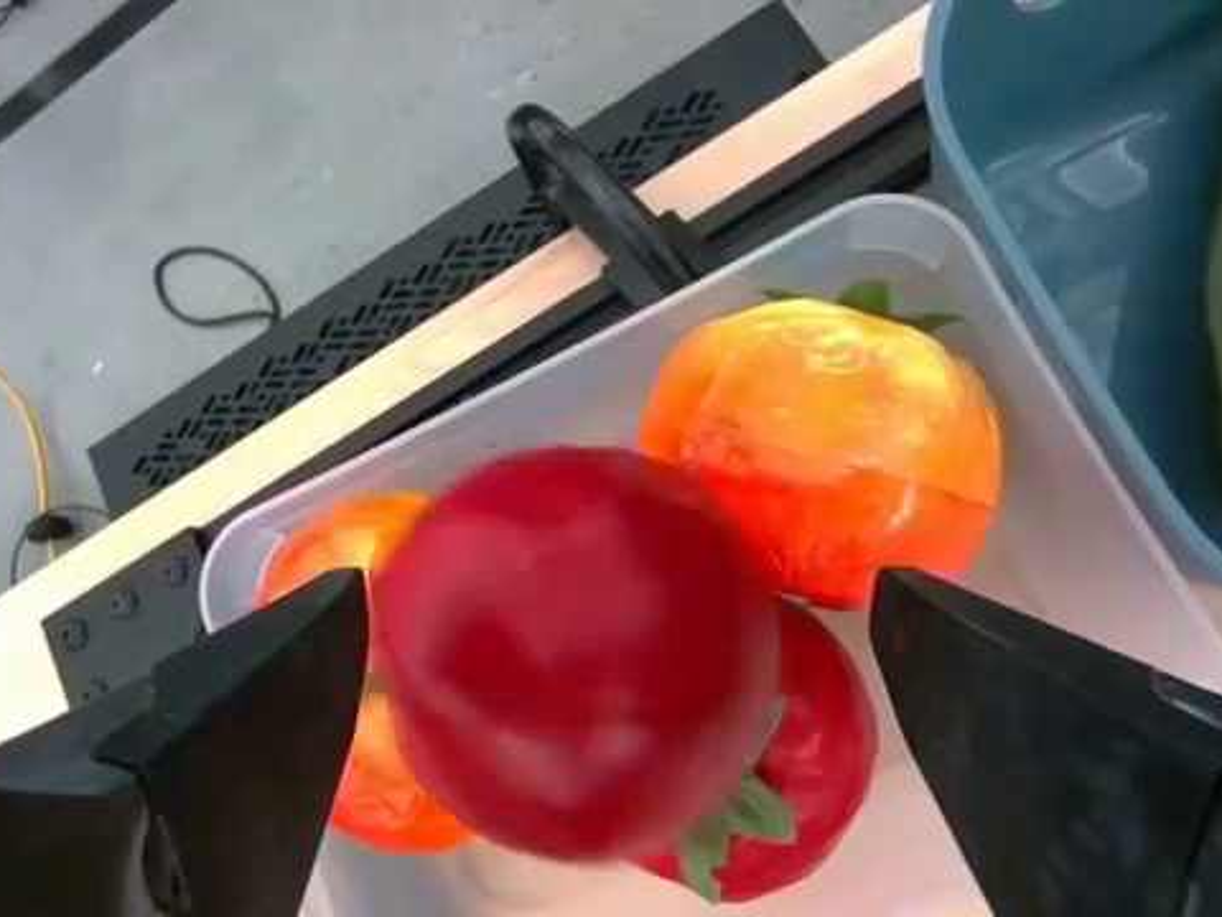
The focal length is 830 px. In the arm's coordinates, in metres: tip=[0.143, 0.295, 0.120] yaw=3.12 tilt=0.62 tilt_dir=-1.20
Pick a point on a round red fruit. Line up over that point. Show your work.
Round red fruit: pixel (576, 648)
Going straight down, the gripper lands at: (622, 611)
Error right in the image ~ -0.006 m
Error up in the image ~ -0.004 m
Image right, in the arm's axes = (cos(yaw), sin(yaw)) = (cos(3.12), sin(3.12)) = (-1.000, 0.022)
Image up, in the arm's axes = (-sin(yaw), cos(yaw)) = (-0.022, -1.000)
Move = error right * image right + error up * image up = -0.006 * (-1.000, 0.022) + (-0.004) * (-0.022, -1.000) = (0.006, 0.004) m
Goal = tip + move = (0.143, 0.295) + (0.006, 0.004) = (0.149, 0.299) m
Length of the move = sqrt(0.006**2 + 0.004**2) = 0.007 m
Lined up before the move (within 0.02 m)? 0.007 < 0.02, so yes
